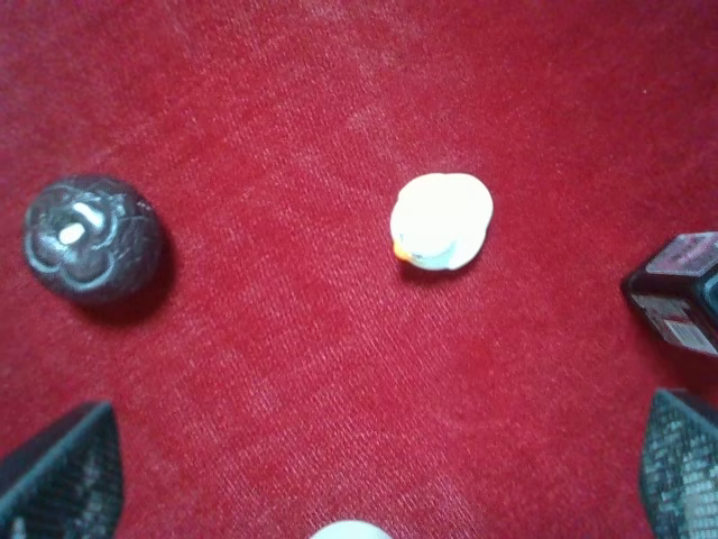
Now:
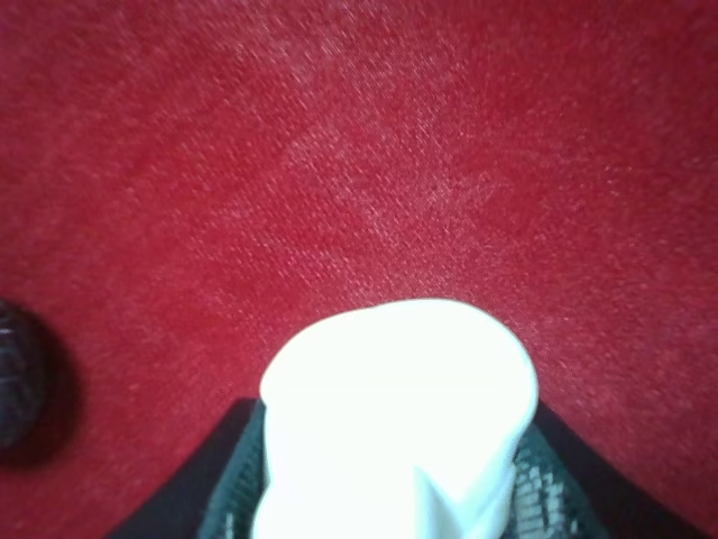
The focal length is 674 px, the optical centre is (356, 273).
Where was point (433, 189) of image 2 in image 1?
[444, 155]
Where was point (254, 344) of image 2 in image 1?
[308, 249]
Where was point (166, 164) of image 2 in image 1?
[264, 117]
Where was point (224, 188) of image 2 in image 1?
[302, 138]
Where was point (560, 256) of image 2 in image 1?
[522, 209]
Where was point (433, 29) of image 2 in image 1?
[455, 54]
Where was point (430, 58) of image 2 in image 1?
[451, 72]
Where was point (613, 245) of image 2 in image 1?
[556, 206]
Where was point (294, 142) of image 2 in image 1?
[355, 113]
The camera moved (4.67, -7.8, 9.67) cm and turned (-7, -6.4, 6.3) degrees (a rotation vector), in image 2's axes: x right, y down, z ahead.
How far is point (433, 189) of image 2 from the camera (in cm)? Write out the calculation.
In image 1: (444, 155)
Lens distortion: small
With the camera's turn undone = (444, 155) rotated by (7, 6.4, -6.3) degrees = (507, 51)
Disparity in y = 51 - 189 = -138 px
Pixels from centre = 51 - 273 = -222 px
Depth = (focal length × move down - pixels from centre × move ahead) / disparity = (674 × (-7.8) - (-222) × 9.67) / (-138) = (-5257.2 - (-2146.74)) / (-138) = -3110.46 / (-138) = 22.5 cm
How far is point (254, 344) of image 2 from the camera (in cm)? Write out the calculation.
In image 1: (308, 249)
Lens distortion: small
With the camera's turn undone = (308, 249) rotated by (7, 6.4, -6.3) degrees = (376, 167)
Disparity in y = 167 - 344 = -177 px
Pixels from centre = 167 - 273 = -106 px
Depth = (focal length × move down - pixels from centre × move ahead) / disparity = (674 × (-7.8) - (-106) × 9.67) / (-177) = (-5257.2 - (-1025.02)) / (-177) = -4232.18 / (-177) = 23.9 cm
